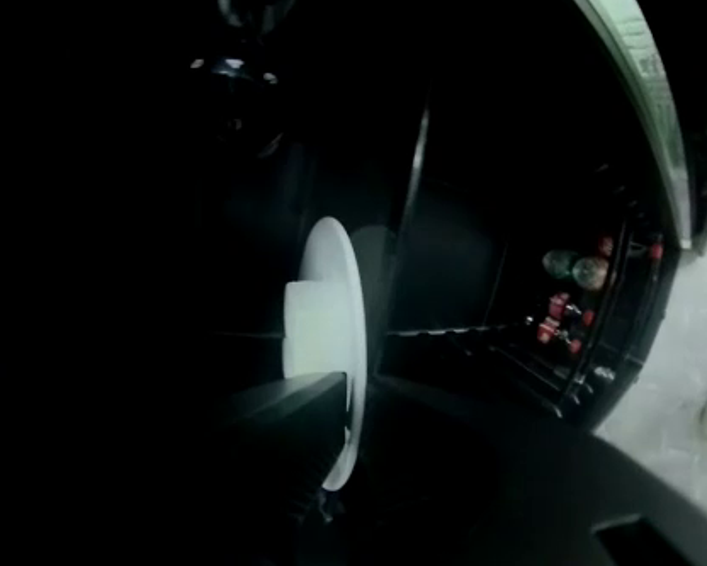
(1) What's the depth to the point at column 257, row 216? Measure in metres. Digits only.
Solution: 0.303
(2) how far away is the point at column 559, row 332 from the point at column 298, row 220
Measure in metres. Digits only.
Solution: 0.557
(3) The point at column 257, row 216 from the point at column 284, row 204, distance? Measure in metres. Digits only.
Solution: 0.037
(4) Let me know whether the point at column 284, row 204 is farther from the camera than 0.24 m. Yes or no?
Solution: yes
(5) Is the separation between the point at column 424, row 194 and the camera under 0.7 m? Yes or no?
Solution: yes
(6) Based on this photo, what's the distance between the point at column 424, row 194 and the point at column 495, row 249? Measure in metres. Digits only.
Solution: 0.199
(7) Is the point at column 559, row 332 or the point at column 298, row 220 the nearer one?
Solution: point at column 298, row 220
